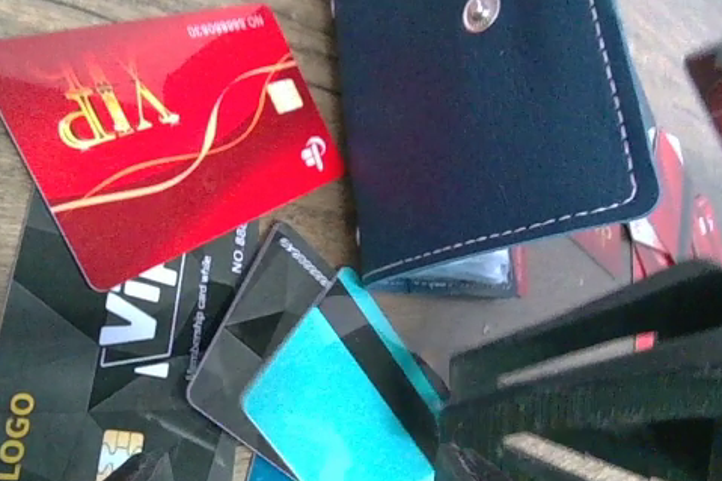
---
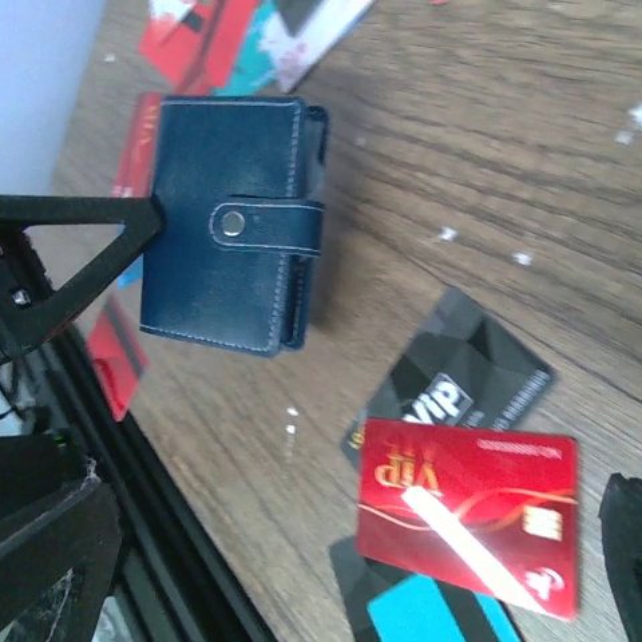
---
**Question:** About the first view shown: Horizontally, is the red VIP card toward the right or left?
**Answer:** left

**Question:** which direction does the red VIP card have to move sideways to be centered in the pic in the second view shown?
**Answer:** left

